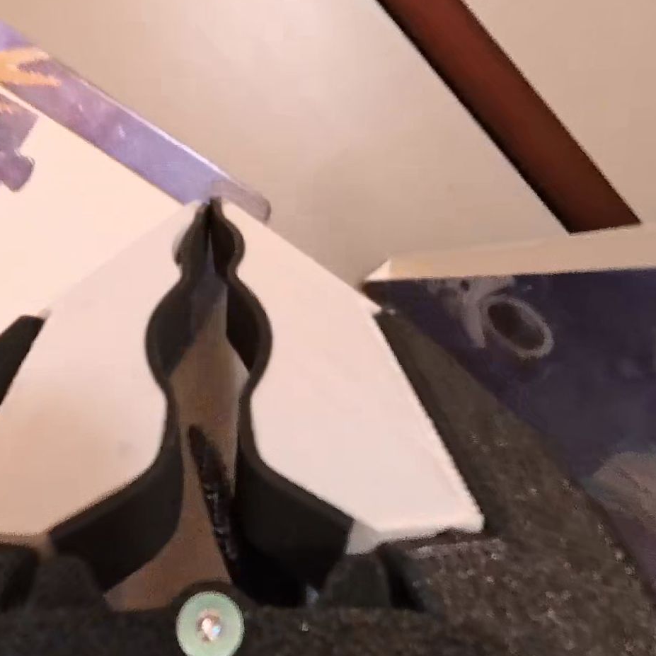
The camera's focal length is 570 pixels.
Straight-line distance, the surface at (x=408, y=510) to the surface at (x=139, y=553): 3.4 cm.
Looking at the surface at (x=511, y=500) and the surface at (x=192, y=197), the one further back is the surface at (x=192, y=197).
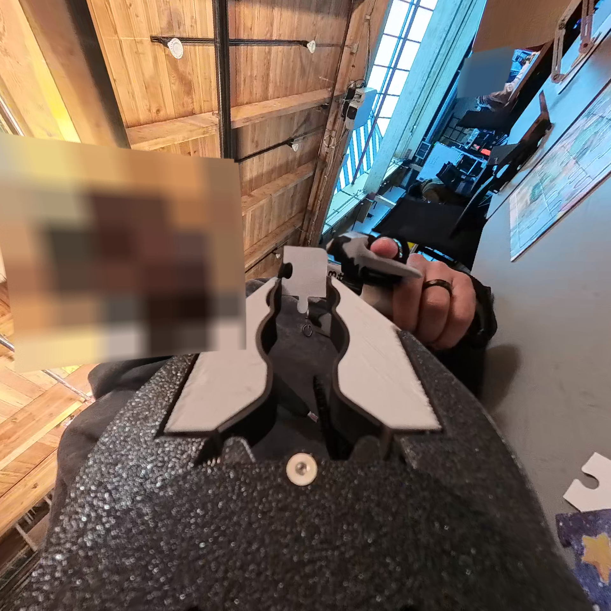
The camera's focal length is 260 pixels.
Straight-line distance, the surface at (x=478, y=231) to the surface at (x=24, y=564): 594.7 cm.
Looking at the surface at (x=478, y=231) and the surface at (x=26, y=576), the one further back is the surface at (x=26, y=576).
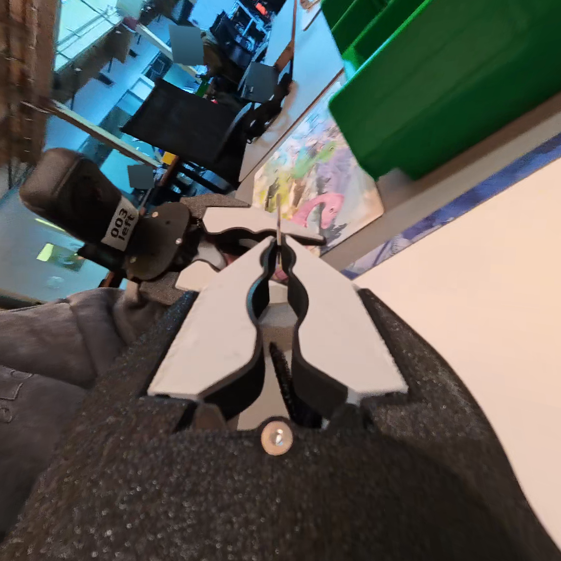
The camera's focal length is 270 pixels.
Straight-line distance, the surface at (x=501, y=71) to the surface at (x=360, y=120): 7.6 cm.
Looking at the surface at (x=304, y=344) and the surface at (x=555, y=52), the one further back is the surface at (x=555, y=52).
